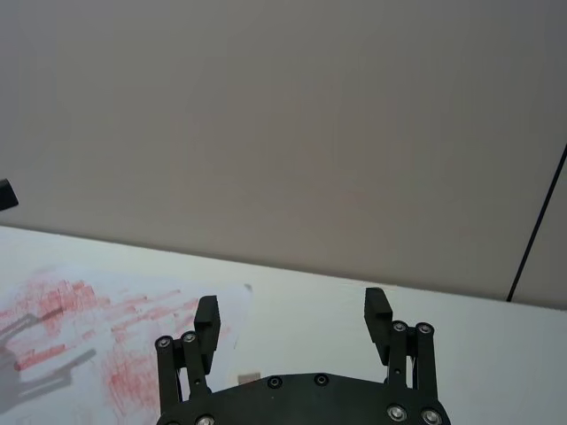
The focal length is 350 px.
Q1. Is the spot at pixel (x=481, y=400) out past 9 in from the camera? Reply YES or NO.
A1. YES

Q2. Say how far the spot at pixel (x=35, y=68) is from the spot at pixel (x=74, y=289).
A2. 10.7 in

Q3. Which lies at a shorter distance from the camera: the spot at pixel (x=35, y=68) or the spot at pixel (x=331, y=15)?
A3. the spot at pixel (x=331, y=15)

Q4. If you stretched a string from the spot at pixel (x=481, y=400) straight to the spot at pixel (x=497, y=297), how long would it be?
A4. 5.2 in

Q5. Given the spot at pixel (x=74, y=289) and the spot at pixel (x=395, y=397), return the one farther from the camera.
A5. the spot at pixel (x=74, y=289)

